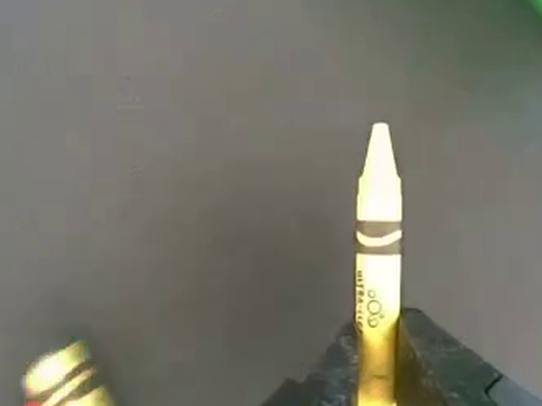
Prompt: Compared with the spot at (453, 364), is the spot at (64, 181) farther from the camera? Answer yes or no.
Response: yes

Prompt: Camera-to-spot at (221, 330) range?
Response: 12.5 centimetres

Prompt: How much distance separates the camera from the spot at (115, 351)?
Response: 12.2 centimetres

